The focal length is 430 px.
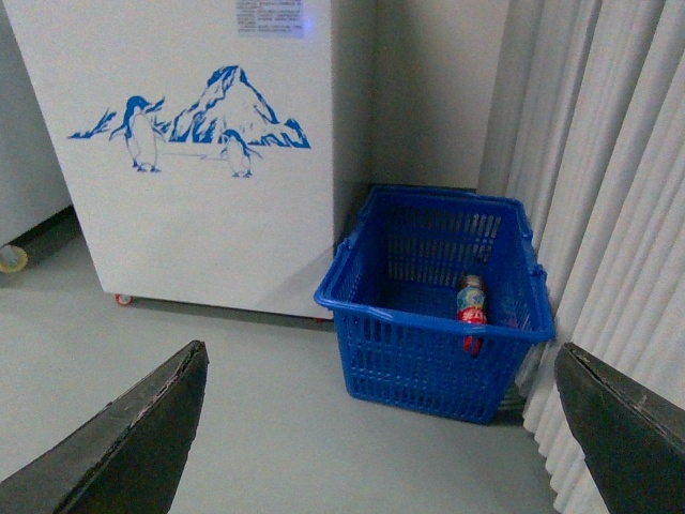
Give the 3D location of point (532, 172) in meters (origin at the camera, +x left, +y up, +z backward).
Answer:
(-0.339, 0.160, -0.759)

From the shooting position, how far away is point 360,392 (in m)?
0.753

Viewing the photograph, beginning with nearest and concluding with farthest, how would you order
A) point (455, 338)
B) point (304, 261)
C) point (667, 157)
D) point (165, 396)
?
point (165, 396), point (667, 157), point (455, 338), point (304, 261)

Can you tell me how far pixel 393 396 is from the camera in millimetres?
739

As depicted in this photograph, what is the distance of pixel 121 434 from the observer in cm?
7.0

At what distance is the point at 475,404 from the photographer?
699 millimetres

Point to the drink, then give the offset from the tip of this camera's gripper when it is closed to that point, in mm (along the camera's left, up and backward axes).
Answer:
[471, 299], offset (-256, -54, -774)

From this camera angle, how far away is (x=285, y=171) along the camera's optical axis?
2.346 ft

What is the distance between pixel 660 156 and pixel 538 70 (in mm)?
382

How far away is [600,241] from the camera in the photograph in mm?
497

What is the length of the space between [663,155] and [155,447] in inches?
18.81

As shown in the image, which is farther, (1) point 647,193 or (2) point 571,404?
(1) point 647,193

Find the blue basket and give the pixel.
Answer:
[428,317]

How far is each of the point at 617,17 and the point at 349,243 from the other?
48.0cm

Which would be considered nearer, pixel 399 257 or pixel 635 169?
pixel 635 169

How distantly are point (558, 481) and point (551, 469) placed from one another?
18 mm

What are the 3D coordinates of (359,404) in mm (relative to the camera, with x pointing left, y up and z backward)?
(-28, -251, -752)

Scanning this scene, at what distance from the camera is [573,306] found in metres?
0.556

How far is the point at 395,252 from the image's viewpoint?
993 millimetres
